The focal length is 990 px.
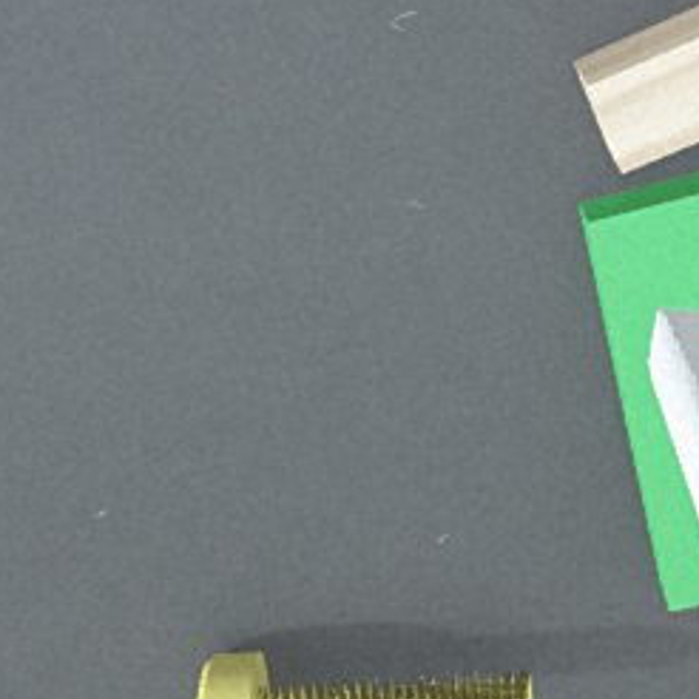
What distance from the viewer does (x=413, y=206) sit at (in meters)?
0.18

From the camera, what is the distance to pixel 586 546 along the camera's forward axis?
9.00 inches

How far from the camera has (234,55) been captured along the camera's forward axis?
16.0 cm

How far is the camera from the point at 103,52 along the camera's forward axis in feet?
0.53

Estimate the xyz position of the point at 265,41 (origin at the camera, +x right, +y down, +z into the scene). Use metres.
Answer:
(-0.014, -0.051, 0.159)

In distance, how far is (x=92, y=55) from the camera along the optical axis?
161 millimetres

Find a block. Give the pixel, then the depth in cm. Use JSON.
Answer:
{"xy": [697, 75], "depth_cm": 15.0}

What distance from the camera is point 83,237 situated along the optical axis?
0.18m

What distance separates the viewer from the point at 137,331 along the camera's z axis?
19.4cm

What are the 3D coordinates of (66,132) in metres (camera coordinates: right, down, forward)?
(-0.049, -0.038, 0.169)

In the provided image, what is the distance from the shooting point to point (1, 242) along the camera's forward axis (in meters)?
0.18
